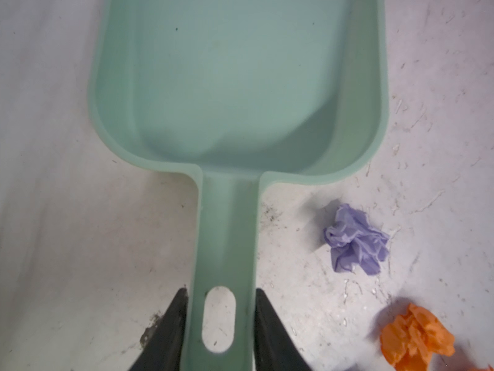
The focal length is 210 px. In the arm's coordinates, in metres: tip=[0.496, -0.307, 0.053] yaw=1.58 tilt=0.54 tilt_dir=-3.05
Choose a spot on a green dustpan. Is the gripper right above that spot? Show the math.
Green dustpan: at (236, 96)
Going straight down, the gripper lands at: (223, 279)
Offset right in the image ~ 0.009 m
Offset up in the image ~ 0.101 m
Image right, in the arm's axes = (cos(yaw), sin(yaw)) = (cos(1.58), sin(1.58)) = (-0.009, 1.000)
Image up, in the arm's axes = (-sin(yaw), cos(yaw)) = (-1.000, -0.009)
Move = offset right * image right + offset up * image up = 0.009 * (-0.009, 1.000) + 0.101 * (-1.000, -0.009) = (-0.101, 0.008) m
Target = tip + move = (0.496, -0.307) + (-0.101, 0.008) = (0.395, -0.299) m
Length of the move = sqrt((-0.101)**2 + 0.008**2) = 0.101 m
Lined up (within 0.02 m)? 0.101 >= 0.02, so no
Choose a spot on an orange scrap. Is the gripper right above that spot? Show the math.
Orange scrap: at (415, 340)
Going straight down, the gripper lands at: (223, 279)
Offset right in the image ~ 0.101 m
Offset up in the image ~ -0.026 m
Image right, in the arm's axes = (cos(yaw), sin(yaw)) = (cos(1.58), sin(1.58)) = (-0.009, 1.000)
Image up, in the arm's axes = (-sin(yaw), cos(yaw)) = (-1.000, -0.009)
Move = offset right * image right + offset up * image up = 0.101 * (-0.009, 1.000) + (-0.026) * (-1.000, -0.009) = (0.025, 0.101) m
Target = tip + move = (0.496, -0.307) + (0.025, 0.101) = (0.521, -0.206) m
Length of the move = sqrt(0.025**2 + 0.101**2) = 0.104 m
Lined up (within 0.02 m)? 0.104 >= 0.02, so no
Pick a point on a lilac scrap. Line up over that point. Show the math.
Lilac scrap: at (354, 244)
Going straight down, the gripper lands at: (223, 279)
Offset right in the image ~ 0.067 m
Offset up in the image ~ 0.022 m
Image right, in the arm's axes = (cos(yaw), sin(yaw)) = (cos(1.58), sin(1.58)) = (-0.009, 1.000)
Image up, in the arm's axes = (-sin(yaw), cos(yaw)) = (-1.000, -0.009)
Move = offset right * image right + offset up * image up = 0.067 * (-0.009, 1.000) + 0.022 * (-1.000, -0.009) = (-0.023, 0.067) m
Target = tip + move = (0.496, -0.307) + (-0.023, 0.067) = (0.473, -0.240) m
Length of the move = sqrt((-0.023)**2 + 0.067**2) = 0.071 m
Lined up already (within 0.02 m)? 0.071 >= 0.02, so no
